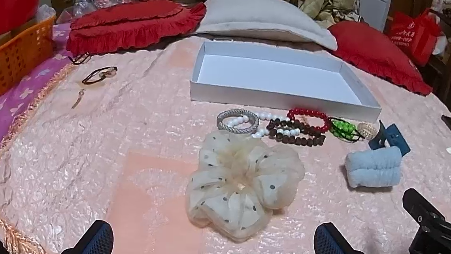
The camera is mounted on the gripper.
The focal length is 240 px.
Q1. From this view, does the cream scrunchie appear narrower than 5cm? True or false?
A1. false

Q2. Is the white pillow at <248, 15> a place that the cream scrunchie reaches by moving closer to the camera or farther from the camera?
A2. farther

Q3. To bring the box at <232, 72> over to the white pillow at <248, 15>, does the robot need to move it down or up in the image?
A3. up

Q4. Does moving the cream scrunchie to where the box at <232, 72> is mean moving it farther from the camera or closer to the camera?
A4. farther

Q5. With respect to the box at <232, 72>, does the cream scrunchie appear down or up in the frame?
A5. down

